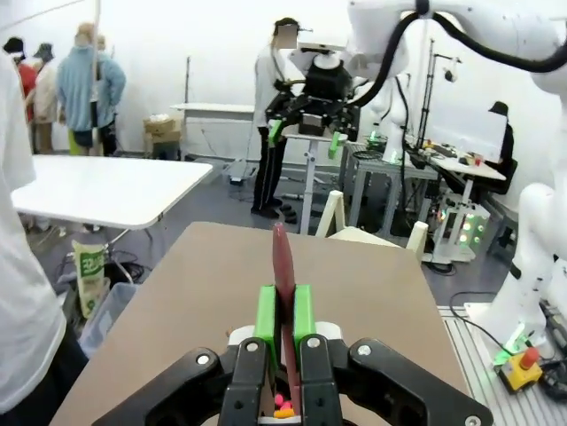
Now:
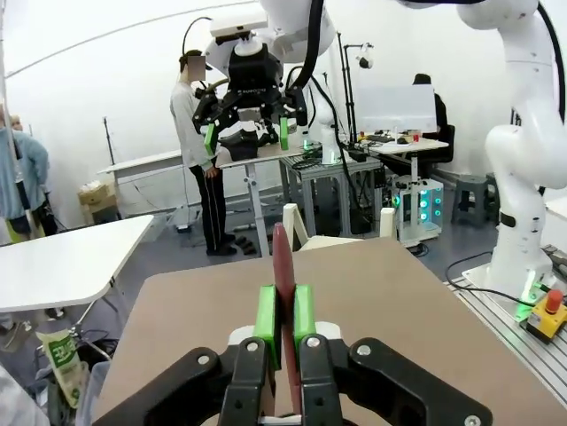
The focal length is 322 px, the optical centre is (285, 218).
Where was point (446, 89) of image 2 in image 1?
[521, 123]
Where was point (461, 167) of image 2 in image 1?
[513, 203]
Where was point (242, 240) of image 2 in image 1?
[287, 207]
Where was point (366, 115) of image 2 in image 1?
[437, 126]
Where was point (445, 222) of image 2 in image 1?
[481, 250]
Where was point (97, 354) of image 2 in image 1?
[120, 274]
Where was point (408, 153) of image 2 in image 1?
[466, 175]
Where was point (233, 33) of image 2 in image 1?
[315, 48]
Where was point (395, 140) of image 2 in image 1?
[457, 158]
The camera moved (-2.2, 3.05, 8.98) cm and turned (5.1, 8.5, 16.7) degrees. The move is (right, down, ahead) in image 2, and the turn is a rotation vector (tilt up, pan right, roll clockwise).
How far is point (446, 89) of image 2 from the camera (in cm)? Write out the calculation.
In image 1: (521, 123)
Lens distortion: too large to triangulate
Estimated depth ≈ 327.0 cm
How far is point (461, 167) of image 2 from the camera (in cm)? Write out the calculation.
In image 1: (513, 203)
Lens distortion: too large to triangulate
Estimated depth ≈ 343.4 cm
